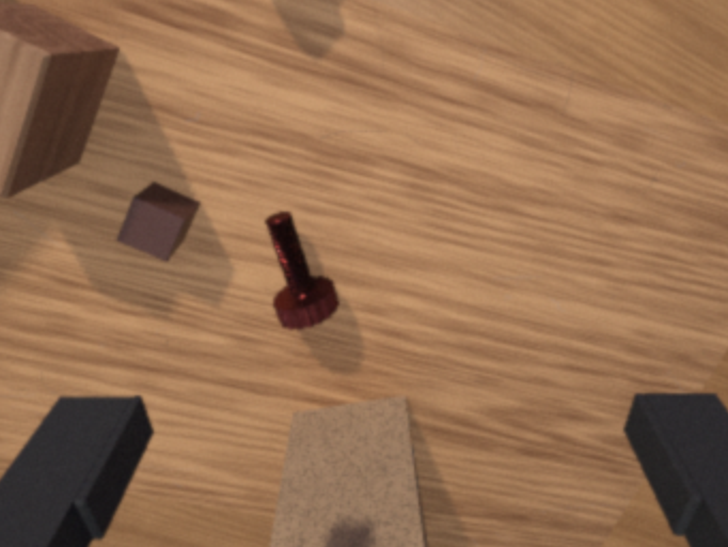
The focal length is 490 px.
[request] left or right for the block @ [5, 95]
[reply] Left
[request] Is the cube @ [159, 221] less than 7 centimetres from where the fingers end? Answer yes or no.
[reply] No
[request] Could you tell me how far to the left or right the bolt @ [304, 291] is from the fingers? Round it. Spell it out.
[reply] Left four centimetres
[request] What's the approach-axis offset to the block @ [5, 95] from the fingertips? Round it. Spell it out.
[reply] Nine centimetres
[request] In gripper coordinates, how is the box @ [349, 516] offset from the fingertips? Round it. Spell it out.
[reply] Left two centimetres, down thirteen centimetres, forward five centimetres
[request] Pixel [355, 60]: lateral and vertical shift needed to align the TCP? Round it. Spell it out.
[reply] Left one centimetre, up four centimetres
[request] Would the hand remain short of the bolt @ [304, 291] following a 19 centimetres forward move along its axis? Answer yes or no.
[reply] No
